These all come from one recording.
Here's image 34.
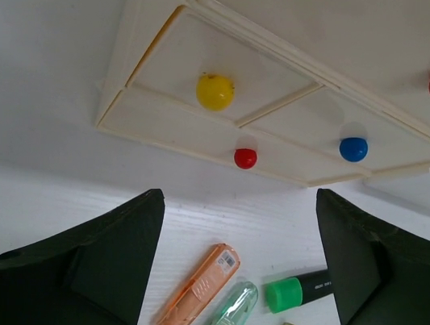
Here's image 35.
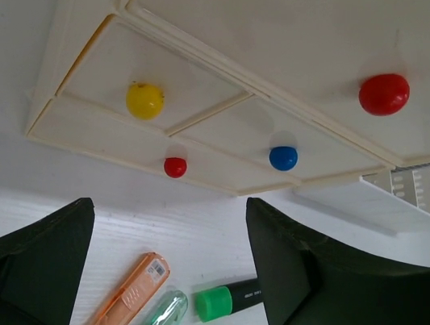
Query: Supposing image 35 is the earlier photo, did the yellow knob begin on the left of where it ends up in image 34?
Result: yes
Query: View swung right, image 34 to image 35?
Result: yes
